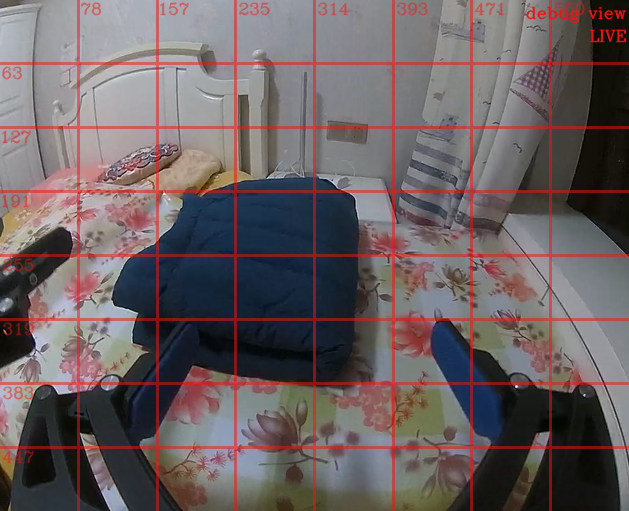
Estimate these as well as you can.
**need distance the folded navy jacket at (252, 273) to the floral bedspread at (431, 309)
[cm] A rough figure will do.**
25

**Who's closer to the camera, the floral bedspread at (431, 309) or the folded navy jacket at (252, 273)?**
folded navy jacket

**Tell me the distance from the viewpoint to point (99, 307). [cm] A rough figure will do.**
32

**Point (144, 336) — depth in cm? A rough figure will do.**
27

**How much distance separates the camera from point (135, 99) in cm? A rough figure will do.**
104

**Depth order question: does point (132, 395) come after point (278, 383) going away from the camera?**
No.

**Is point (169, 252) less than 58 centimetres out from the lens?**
Yes.

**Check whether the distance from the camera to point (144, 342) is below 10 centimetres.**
No.

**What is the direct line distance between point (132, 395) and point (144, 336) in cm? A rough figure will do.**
26

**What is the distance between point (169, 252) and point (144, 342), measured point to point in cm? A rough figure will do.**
11

